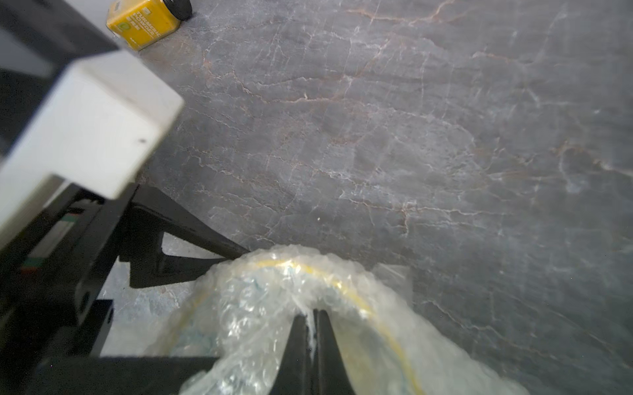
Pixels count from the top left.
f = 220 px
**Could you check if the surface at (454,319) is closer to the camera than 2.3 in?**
no

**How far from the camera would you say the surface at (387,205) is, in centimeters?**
14.9 cm

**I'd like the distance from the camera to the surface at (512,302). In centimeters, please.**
11.4 cm

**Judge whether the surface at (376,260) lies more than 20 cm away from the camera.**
no

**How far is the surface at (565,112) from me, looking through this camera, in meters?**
0.131 m

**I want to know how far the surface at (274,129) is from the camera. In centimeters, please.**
20.0 cm

